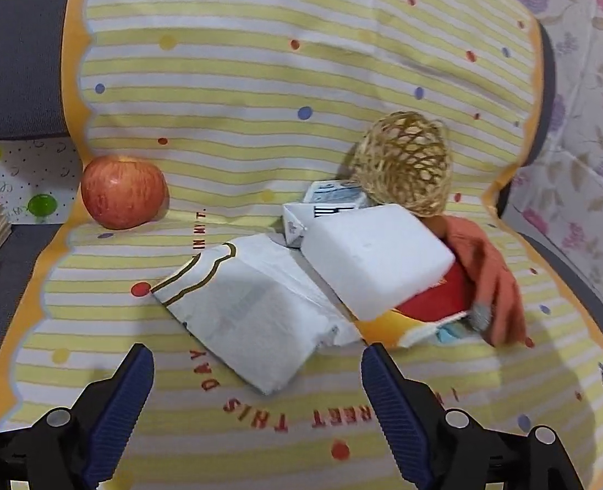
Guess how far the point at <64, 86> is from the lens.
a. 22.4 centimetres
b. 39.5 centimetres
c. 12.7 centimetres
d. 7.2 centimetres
a.
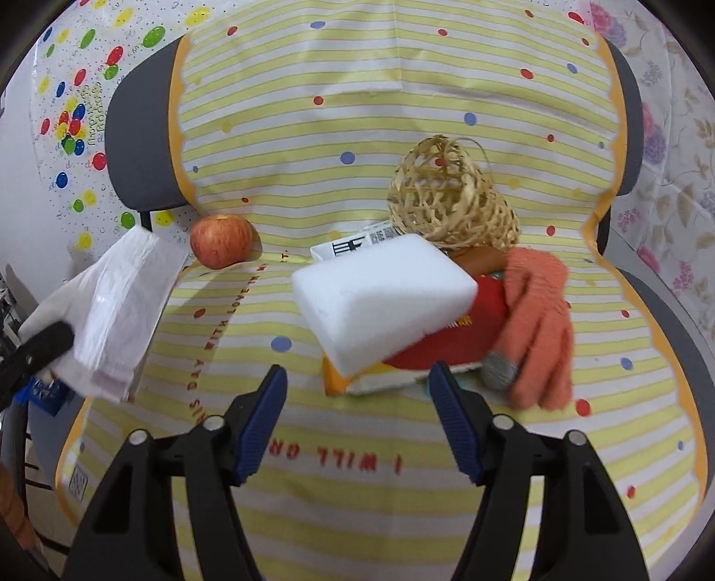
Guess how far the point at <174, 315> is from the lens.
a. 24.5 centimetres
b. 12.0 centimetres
a.
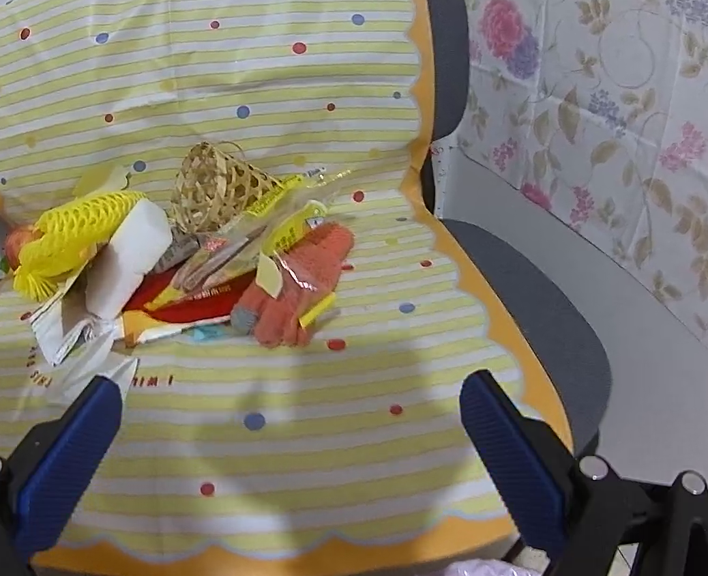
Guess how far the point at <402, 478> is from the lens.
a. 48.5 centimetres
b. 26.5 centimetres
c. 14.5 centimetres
b.
